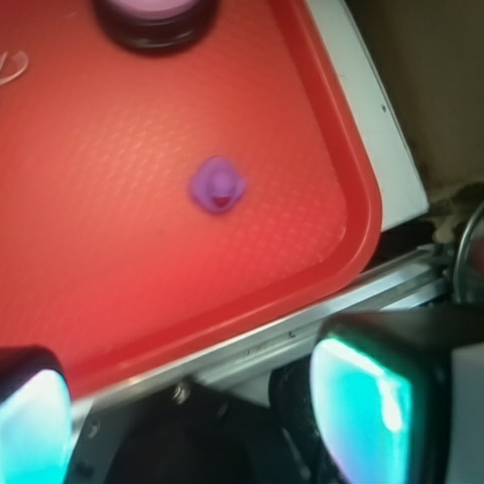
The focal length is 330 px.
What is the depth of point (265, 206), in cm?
24.7
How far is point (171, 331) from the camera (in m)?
0.235
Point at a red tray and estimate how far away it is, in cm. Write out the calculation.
Location: (93, 223)
Edge pixels: (135, 54), (135, 374)
Span in pixels = 374 − 54 = 320 px
Actual span ≈ 23.0 cm
Distance = focal length × actual span ÷ span in pixels = 330 × 23.0 ÷ 320 = 23.7 cm
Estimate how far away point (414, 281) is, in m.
0.233
